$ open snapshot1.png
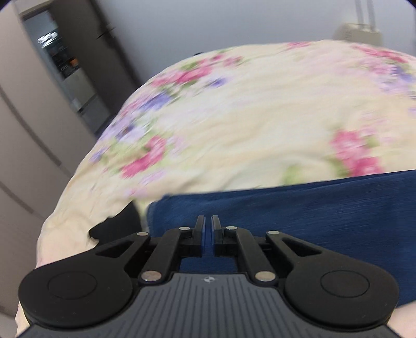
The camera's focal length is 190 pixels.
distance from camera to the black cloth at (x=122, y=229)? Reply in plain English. Looking through the camera, the black cloth at (x=122, y=229) is about 30.4 cm away.
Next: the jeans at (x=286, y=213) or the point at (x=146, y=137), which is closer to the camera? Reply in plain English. For the jeans at (x=286, y=213) versus the point at (x=146, y=137), closer to the camera is the jeans at (x=286, y=213).
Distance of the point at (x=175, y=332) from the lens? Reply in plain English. Seen from the camera, the point at (x=175, y=332) lies at a depth of 3.6 cm.
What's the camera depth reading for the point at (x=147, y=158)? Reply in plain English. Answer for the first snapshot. The distance between the camera and the point at (x=147, y=158) comes out to 40.4 cm.
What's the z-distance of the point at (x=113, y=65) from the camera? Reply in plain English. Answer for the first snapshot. From the lens, the point at (x=113, y=65) is about 173.5 cm away.
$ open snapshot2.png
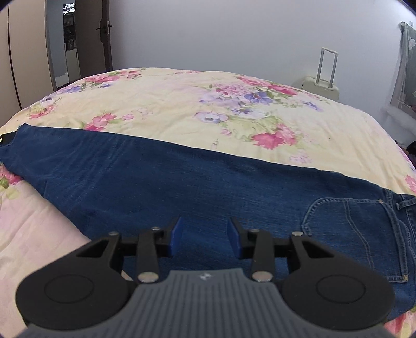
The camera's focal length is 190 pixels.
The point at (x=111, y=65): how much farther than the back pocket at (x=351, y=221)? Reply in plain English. Behind the back pocket at (x=351, y=221), at a greater camera distance, sits the point at (x=111, y=65), by 174.8 cm.
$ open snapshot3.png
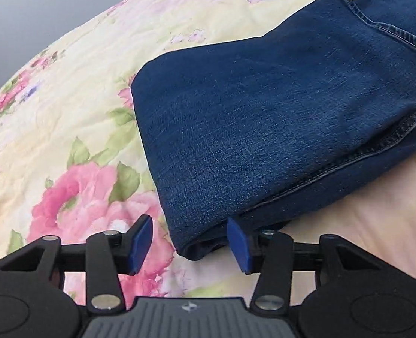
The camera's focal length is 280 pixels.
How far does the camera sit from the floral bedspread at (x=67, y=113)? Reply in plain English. Seen from the camera, the floral bedspread at (x=67, y=113) lies at a depth of 40.4 cm.
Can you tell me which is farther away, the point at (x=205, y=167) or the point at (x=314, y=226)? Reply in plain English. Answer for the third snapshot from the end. Out of the point at (x=205, y=167) and the point at (x=314, y=226), the one further from the camera is the point at (x=205, y=167).
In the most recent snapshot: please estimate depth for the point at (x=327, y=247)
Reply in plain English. The z-distance from the camera to the point at (x=327, y=247) is 9.1 cm.
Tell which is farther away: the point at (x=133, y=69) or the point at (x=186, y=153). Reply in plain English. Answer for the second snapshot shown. Between the point at (x=133, y=69) and the point at (x=186, y=153), the more distant from the lens is the point at (x=133, y=69).
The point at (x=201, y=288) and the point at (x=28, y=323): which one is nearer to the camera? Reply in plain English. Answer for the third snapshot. Between the point at (x=201, y=288) and the point at (x=28, y=323), the lens is nearest to the point at (x=28, y=323).
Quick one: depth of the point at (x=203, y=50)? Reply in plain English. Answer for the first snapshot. Measured from the camera, the point at (x=203, y=50) is 168.9 cm away.
